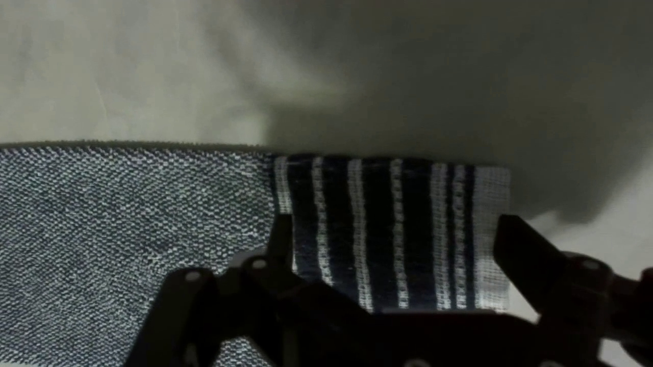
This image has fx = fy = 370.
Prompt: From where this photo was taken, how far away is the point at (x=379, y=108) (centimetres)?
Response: Its depth is about 18.6 centimeters.

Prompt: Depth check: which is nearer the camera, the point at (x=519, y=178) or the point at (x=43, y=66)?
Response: Going with the point at (x=519, y=178).

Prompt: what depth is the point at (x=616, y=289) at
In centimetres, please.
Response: Roughly 11.2 centimeters.

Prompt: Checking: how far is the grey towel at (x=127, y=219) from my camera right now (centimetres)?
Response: Depth: 22.3 centimeters.

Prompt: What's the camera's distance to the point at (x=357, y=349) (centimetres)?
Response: It's 7.4 centimeters away.

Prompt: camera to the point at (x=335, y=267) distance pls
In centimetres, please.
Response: 19.4 centimeters or so.

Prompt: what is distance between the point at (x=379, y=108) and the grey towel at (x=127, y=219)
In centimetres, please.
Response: It's about 16.1 centimeters.

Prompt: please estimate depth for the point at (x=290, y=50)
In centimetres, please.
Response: I'd say 19.0 centimeters.

